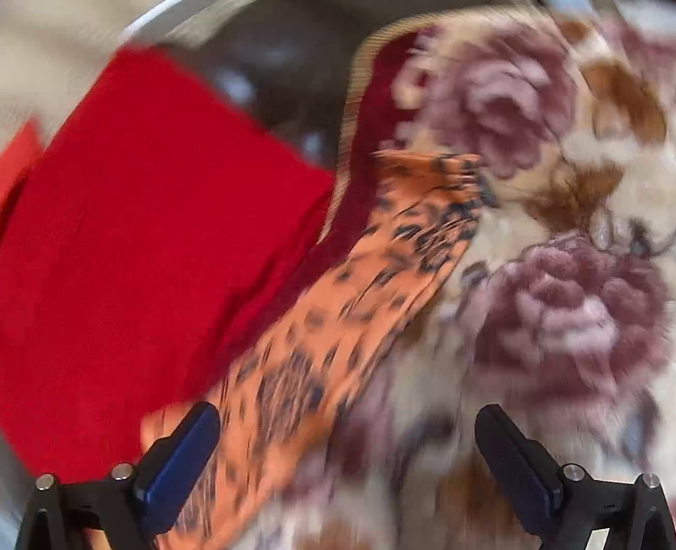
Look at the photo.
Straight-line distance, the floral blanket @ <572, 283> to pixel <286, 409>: 20.4 centimetres.
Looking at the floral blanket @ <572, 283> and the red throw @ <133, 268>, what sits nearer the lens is the floral blanket.
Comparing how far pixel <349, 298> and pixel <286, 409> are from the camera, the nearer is pixel <286, 409>.
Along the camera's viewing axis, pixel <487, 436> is 9.4 centimetres out.
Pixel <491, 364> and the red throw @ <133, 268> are 47.8 centimetres apart.
